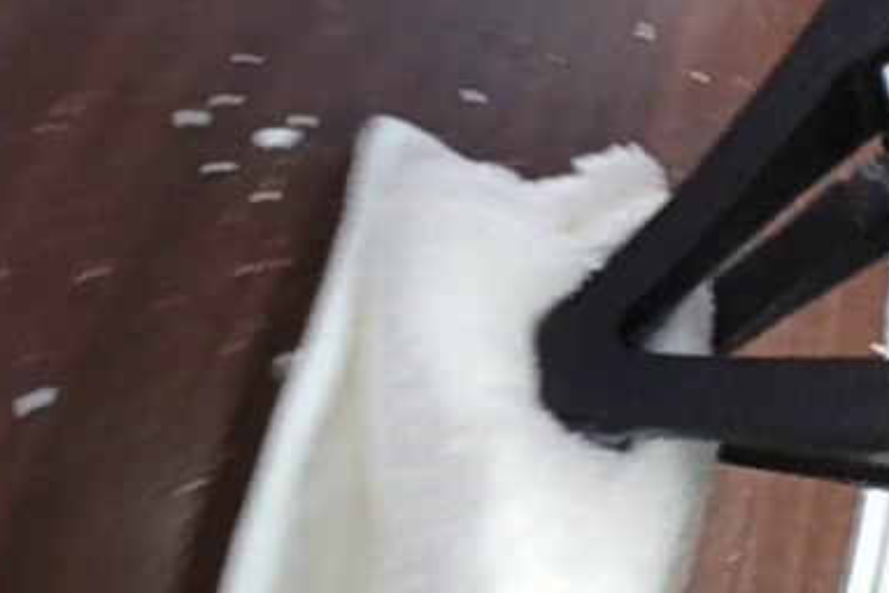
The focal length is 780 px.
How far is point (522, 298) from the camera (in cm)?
12.4
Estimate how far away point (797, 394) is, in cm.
7.7
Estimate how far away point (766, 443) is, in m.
0.08
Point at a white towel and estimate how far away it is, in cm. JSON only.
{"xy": [452, 577], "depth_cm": 10.2}
